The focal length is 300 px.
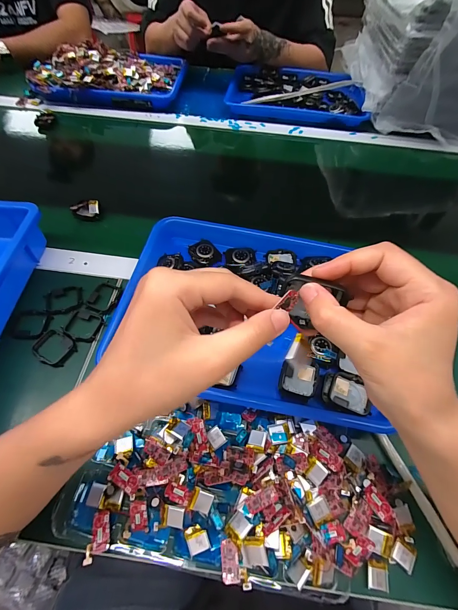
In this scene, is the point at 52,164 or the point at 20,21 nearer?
the point at 20,21

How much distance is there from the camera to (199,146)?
0.88m

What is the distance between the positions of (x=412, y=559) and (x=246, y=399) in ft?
0.66

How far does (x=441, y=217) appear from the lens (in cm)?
160.1

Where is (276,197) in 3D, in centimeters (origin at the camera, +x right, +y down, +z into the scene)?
(18.0, -40.9, 112.3)

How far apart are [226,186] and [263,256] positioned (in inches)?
31.02

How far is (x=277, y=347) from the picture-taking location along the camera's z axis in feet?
1.15

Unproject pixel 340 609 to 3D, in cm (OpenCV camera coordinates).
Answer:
(12.2, 33.3, 32.4)

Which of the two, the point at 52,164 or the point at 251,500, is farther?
the point at 52,164

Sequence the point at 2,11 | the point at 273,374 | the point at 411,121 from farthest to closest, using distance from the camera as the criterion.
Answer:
the point at 2,11
the point at 411,121
the point at 273,374

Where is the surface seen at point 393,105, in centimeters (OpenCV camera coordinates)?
(33.7, -41.0, 60.8)

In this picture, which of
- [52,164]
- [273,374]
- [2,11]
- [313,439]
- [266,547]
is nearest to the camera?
[266,547]

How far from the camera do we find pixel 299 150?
1.06m

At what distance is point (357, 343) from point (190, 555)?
24.5 cm

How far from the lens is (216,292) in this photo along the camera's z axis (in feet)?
0.54

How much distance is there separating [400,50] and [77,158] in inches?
51.00

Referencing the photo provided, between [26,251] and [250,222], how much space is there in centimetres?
86.6

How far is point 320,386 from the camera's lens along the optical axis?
32.0cm

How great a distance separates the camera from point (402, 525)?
273 mm

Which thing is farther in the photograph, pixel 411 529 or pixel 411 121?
pixel 411 121

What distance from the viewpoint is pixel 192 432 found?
0.30 m

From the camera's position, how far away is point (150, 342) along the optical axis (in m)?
0.15

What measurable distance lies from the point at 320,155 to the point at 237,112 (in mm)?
373
